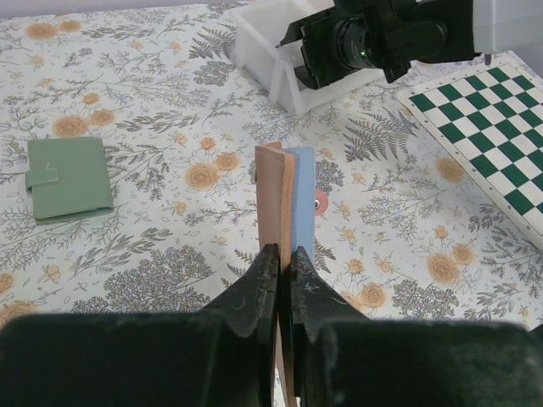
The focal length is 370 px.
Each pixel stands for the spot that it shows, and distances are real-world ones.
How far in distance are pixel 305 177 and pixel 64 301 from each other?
33.9 centimetres

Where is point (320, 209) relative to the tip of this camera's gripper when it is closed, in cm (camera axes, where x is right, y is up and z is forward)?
(5.8, 1.3, 31.9)

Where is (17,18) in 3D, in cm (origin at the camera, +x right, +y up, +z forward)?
(-38.5, 28.2, 57.2)

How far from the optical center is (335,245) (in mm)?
443

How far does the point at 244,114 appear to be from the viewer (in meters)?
0.537

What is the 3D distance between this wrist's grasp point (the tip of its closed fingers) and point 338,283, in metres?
0.288

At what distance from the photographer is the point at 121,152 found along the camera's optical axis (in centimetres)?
47.0

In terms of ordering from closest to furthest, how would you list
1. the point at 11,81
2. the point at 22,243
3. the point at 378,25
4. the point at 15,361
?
the point at 15,361 < the point at 378,25 < the point at 22,243 < the point at 11,81

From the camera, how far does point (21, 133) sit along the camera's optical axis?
0.464 m

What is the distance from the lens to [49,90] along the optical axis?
0.507 meters

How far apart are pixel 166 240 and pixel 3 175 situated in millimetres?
204

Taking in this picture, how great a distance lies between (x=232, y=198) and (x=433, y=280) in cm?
26.9

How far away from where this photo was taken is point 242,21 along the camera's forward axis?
0.526 metres

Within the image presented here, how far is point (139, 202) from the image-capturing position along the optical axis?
0.437 m

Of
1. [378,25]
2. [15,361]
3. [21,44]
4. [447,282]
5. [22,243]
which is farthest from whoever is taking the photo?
[21,44]

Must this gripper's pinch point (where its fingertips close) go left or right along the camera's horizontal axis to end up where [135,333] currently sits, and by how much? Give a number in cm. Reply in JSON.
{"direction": "left", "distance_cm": 1.8}

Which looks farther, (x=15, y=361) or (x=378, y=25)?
(x=378, y=25)

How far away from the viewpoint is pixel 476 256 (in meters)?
0.465

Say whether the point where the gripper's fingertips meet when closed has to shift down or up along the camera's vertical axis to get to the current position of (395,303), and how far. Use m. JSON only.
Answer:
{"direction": "down", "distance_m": 0.095}

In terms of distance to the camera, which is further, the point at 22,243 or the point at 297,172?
the point at 22,243

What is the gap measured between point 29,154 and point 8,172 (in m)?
0.039

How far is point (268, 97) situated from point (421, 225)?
0.957ft

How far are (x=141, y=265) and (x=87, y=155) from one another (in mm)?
153

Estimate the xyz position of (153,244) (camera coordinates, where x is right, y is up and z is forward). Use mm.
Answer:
(-130, -46, 411)

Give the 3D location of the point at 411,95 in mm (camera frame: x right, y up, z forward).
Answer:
(244, 187, 619)

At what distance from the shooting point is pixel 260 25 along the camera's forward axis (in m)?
0.584

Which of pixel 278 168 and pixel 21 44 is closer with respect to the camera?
pixel 278 168
